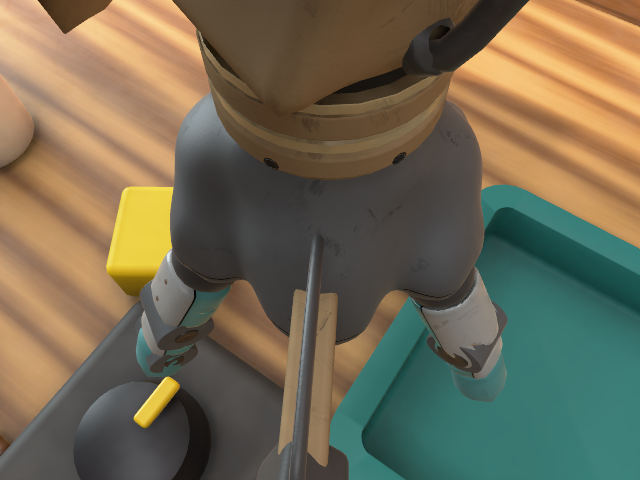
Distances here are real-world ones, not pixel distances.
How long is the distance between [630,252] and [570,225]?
0.165 feet

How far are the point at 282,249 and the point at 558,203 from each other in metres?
0.455

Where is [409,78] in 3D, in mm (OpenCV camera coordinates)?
(18, -33, 111)

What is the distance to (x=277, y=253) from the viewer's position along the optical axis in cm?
14.2

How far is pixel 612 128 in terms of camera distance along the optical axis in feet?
1.857

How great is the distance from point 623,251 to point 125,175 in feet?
1.507

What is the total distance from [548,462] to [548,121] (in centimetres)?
34.0

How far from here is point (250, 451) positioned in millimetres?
391

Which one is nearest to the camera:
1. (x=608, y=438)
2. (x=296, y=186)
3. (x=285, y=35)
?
(x=285, y=35)

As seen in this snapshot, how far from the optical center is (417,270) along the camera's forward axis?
0.161 meters

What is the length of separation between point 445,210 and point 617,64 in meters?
0.573

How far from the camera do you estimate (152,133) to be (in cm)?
56.4

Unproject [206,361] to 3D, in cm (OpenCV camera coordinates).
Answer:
(-8.8, 9.5, 42.1)

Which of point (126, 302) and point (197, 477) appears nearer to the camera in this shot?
point (197, 477)

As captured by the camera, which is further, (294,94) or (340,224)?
(340,224)

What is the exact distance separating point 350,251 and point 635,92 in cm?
58.3

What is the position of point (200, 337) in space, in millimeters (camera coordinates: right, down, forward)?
(-48, 39, 216)

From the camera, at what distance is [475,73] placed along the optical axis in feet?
1.972

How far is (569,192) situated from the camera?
1.741 feet

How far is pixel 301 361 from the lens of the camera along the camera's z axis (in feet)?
0.379

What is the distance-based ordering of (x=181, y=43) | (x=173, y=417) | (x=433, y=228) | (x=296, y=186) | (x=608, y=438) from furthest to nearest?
(x=181, y=43), (x=608, y=438), (x=173, y=417), (x=433, y=228), (x=296, y=186)

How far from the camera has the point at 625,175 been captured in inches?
21.24

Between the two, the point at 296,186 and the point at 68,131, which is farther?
the point at 68,131
